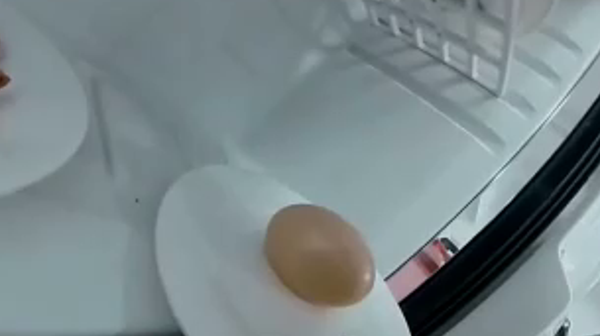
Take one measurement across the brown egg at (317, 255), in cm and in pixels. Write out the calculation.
Physical size ≈ 5.1 cm
Opposite edges: (270, 222), (368, 292)
Apparent size = √((368 - 270)² + (292 - 222)²) = 120 px
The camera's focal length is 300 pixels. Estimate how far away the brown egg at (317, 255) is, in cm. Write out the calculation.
Depth = focal length · physical size / apparent size = 300 · 5.1 / 120 = 12.8 cm
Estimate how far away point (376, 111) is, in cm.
24.8
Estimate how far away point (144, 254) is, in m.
0.11
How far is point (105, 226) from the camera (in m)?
0.10
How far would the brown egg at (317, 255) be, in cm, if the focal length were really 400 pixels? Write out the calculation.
Depth = focal length · physical size / apparent size = 400 · 5.1 / 120 = 17.0 cm
